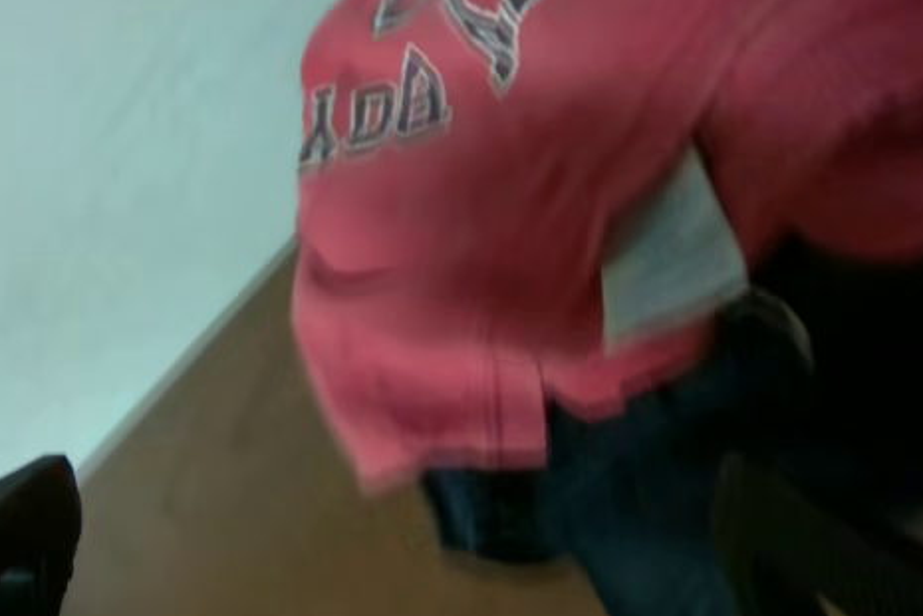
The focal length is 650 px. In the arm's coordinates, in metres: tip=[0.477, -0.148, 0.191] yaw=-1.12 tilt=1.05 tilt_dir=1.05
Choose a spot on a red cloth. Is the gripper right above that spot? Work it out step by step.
Red cloth: pixel (876, 116)
Going straight down, the gripper lands at: (677, 511)
Error right in the picture ≈ 0.064 m
Error up in the picture ≈ 0.077 m
Picture right, in the arm's axes = (cos(yaw), sin(yaw)) = (cos(-1.12), sin(-1.12)) = (0.436, -0.900)
Picture up, in the arm's axes = (-sin(yaw), cos(yaw)) = (0.900, 0.436)
Move = error right × picture right + error up × picture up = 0.064 × (0.436, -0.900) + 0.077 × (0.900, 0.436) = (0.097, -0.024) m
Goal = tip + move = (0.477, -0.148) + (0.097, -0.024) = (0.574, -0.172) m
Length of the move = √(0.097² + (-0.024)²) = 0.100 m
Lined up (within 0.02 m)? 0.100 ≥ 0.02, so no
